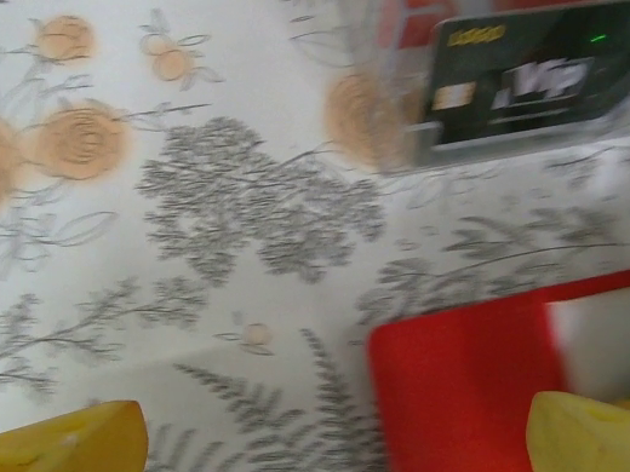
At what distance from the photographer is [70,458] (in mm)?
70

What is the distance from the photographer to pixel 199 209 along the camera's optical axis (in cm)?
16.6

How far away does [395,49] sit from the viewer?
147mm

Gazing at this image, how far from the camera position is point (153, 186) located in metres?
0.166

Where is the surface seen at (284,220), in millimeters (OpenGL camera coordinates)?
(-11, 5, -168)

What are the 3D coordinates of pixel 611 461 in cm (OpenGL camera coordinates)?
(4.3, -3.2, -6.5)

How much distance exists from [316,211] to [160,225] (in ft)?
0.178

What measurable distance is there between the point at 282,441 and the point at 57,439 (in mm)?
92

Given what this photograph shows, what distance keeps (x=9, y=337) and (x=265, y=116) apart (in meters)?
0.113

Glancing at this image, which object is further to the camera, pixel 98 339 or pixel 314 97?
pixel 314 97

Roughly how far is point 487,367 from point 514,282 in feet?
0.112

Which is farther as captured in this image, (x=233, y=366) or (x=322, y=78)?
(x=322, y=78)

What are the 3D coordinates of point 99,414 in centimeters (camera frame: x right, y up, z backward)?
(-3.8, -3.2, -8.3)

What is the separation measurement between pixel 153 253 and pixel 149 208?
0.016 meters

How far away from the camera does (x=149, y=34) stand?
0.176 meters

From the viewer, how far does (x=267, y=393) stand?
6.16 inches

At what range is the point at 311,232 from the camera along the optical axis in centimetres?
16.8

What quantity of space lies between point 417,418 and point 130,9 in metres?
0.179

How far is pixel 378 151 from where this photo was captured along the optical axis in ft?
0.580

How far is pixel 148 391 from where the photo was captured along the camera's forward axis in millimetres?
153

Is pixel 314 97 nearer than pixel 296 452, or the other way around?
pixel 296 452
